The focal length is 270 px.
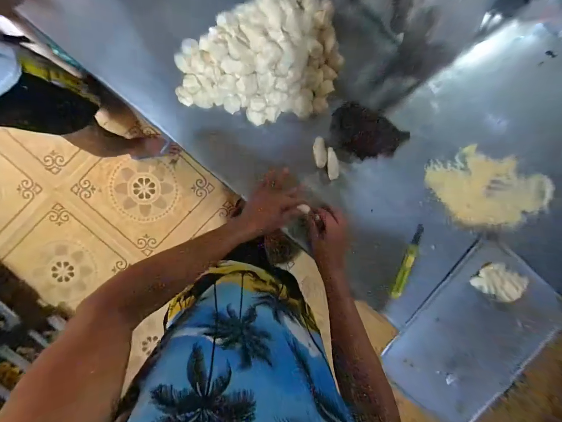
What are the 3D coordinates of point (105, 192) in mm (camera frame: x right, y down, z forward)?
(-873, -94, 1332)

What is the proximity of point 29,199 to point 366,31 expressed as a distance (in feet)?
5.274

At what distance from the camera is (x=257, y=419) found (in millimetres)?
242

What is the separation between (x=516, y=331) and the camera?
0.618 metres

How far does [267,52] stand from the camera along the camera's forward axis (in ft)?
1.763

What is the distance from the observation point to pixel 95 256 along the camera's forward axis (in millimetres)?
1350

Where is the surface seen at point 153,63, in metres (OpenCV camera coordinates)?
(-0.341, -0.395, 0.715)

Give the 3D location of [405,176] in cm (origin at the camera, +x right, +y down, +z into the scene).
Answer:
(29.1, -8.1, 62.5)

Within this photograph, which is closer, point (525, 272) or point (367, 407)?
point (367, 407)

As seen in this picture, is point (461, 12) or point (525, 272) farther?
point (525, 272)

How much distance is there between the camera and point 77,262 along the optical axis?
4.390 ft

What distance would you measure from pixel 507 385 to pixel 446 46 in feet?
2.598

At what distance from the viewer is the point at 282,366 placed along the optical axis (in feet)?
1.102

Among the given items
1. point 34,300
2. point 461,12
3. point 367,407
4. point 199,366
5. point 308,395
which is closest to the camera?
point 199,366

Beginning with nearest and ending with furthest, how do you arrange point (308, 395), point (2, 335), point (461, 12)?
point (308, 395) → point (461, 12) → point (2, 335)

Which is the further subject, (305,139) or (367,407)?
(305,139)

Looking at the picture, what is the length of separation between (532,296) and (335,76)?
67.8 centimetres

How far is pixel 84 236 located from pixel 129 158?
17.74 inches

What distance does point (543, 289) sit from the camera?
611 millimetres

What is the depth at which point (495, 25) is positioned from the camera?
661 mm

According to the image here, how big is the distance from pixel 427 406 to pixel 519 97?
83.6 centimetres

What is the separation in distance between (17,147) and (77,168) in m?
0.283

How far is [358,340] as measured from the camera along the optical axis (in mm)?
495
